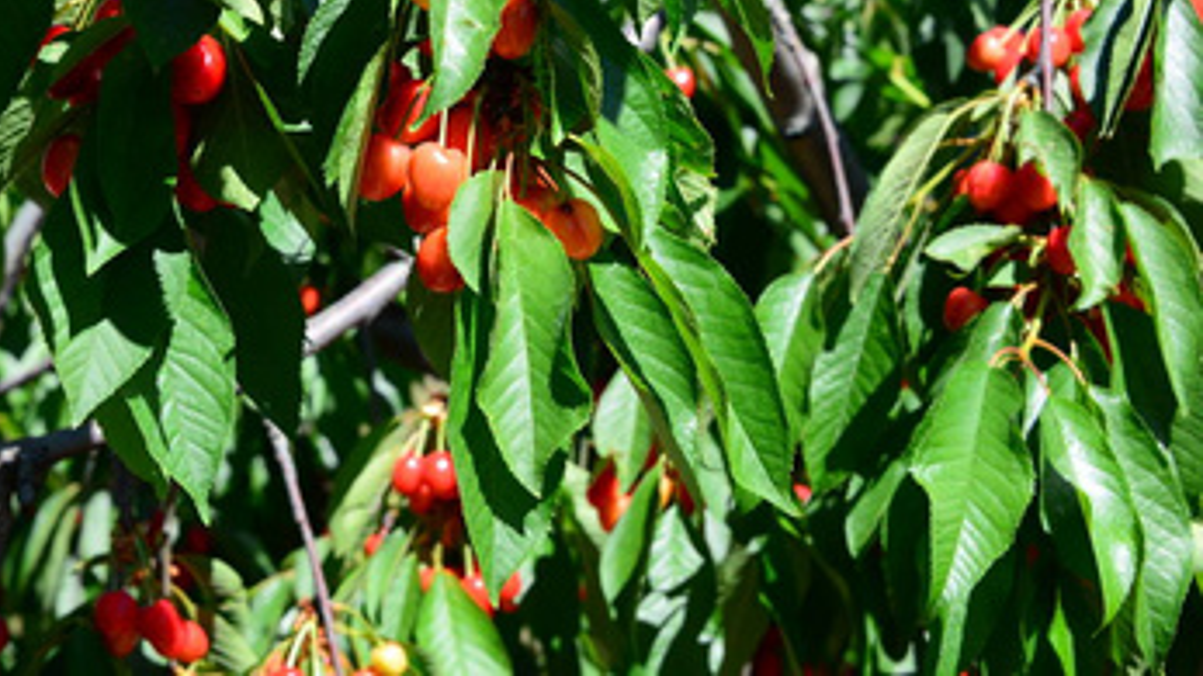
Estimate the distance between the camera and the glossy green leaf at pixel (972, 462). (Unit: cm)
78.4 cm
